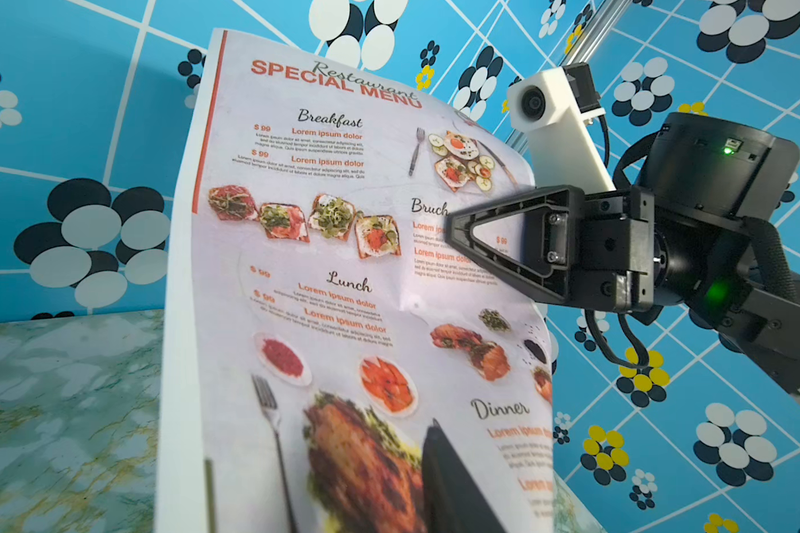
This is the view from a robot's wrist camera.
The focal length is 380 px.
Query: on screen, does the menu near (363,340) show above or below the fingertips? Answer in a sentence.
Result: In the photo, the menu near (363,340) is above the fingertips.
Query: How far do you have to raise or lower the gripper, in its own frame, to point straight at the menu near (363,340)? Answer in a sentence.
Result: The TCP, moving up or down in the tool frame to center on the menu near (363,340), needs to go 2.5 centimetres down.
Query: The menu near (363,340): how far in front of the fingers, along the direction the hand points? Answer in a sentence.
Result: Along the tool axis, the menu near (363,340) sits beyond the tool tip by 6.4 centimetres.
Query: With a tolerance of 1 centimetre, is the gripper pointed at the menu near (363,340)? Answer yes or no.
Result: no
